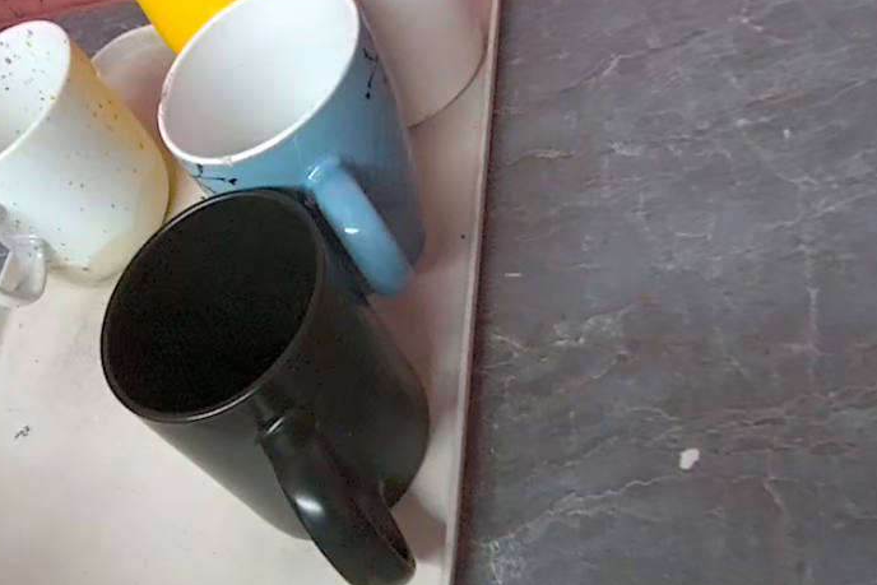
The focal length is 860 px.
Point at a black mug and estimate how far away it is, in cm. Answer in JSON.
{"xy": [325, 411], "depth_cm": 26.4}
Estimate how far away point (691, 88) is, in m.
0.355
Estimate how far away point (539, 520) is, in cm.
29.3
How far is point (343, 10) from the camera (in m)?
0.307
